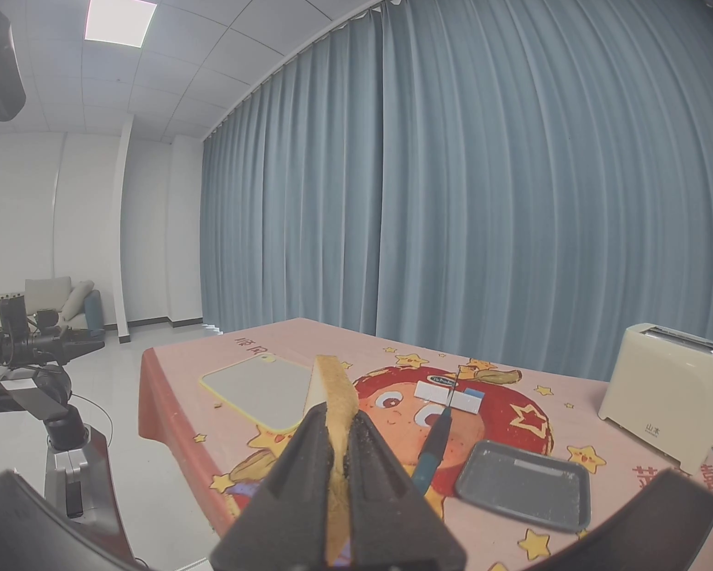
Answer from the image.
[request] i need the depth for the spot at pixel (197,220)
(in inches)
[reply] 119.6 inches
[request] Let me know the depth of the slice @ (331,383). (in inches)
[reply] 3.8 inches
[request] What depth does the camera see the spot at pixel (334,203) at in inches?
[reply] 57.0 inches
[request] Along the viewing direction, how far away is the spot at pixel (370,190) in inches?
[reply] 48.9 inches
